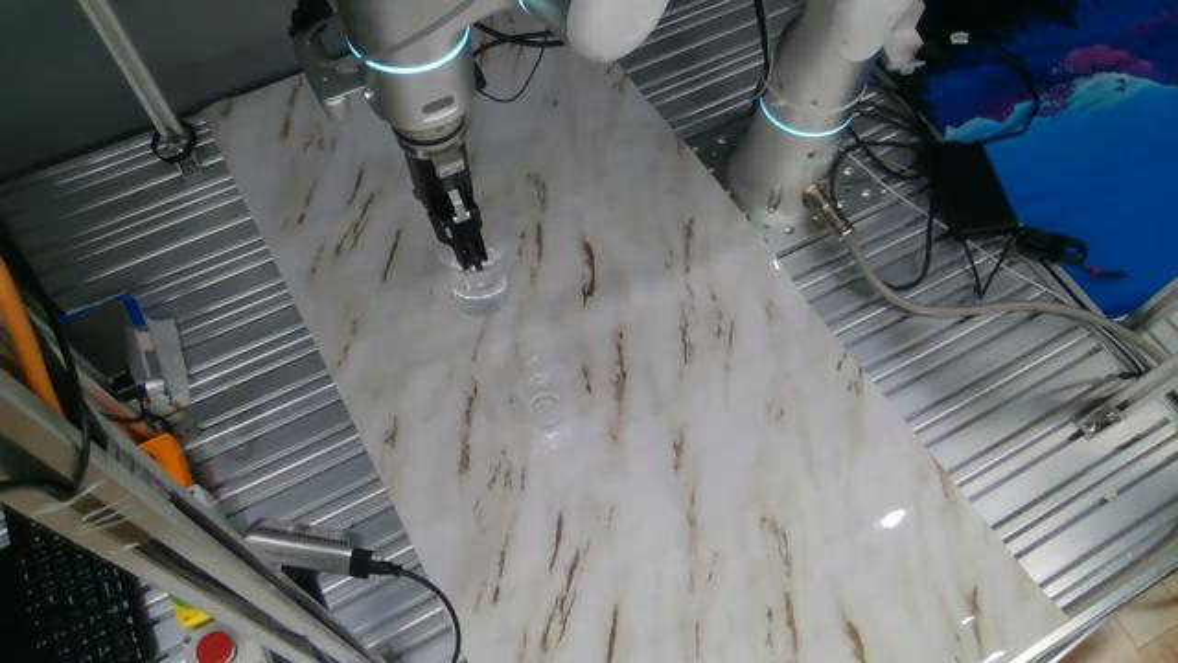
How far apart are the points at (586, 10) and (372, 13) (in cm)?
15.9
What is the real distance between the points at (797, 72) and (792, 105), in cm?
5.1
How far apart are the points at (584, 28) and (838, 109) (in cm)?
53.1
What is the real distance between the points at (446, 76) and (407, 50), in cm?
4.9
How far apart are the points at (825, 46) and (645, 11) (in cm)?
39.7
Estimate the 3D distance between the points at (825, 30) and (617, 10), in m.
0.41
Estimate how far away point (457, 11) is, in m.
0.66
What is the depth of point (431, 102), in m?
0.72
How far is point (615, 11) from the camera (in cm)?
61.5
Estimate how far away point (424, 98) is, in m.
0.71
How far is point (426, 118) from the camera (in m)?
0.73
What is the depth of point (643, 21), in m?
0.65
